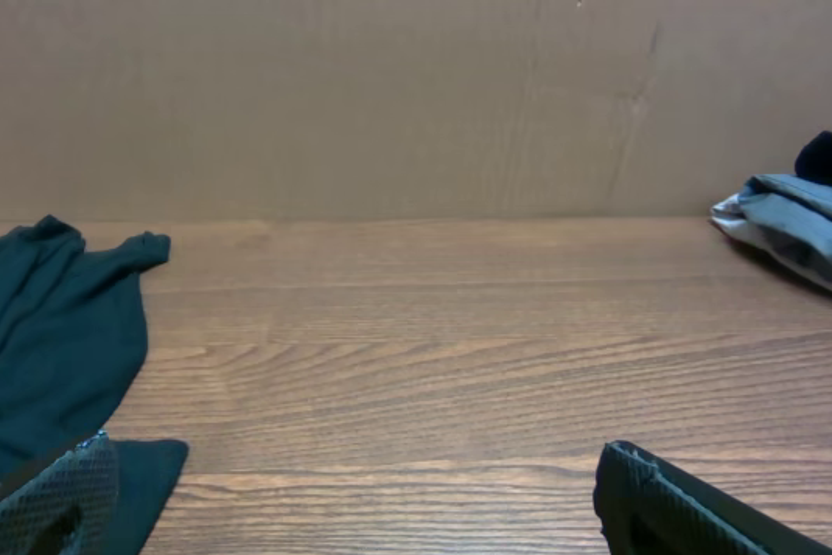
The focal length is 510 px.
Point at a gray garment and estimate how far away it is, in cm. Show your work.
Location: (787, 215)
Edges: (779, 262), (818, 184)
Apparent span = √((818 − 779)² + (262 − 184)²) = 87 px
True span ≈ 8.4 cm
Depth = focal length × true span ÷ apparent span = 510 × 8.4 ÷ 87 = 49.2 cm
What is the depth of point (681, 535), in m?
0.07
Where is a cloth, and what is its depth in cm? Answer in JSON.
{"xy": [0, 367], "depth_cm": 35.6}
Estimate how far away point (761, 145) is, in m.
0.62
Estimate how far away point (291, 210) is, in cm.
61.3
